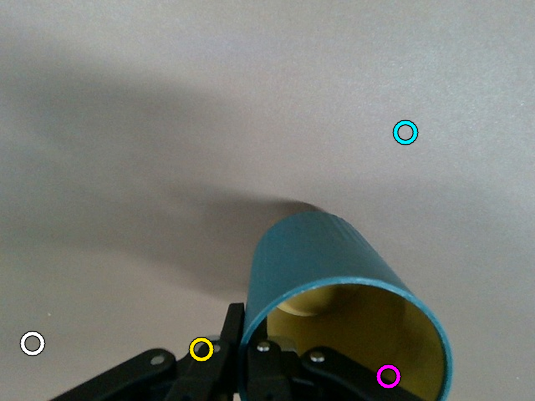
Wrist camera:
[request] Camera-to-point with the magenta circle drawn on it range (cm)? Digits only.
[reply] 15.1
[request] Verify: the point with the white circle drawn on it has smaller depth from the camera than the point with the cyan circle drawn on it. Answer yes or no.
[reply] no
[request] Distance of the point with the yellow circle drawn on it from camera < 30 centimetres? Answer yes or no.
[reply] yes
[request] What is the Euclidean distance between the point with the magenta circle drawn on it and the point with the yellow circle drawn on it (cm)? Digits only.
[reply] 9.2
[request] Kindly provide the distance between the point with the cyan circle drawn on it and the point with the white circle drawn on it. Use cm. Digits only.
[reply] 33.9
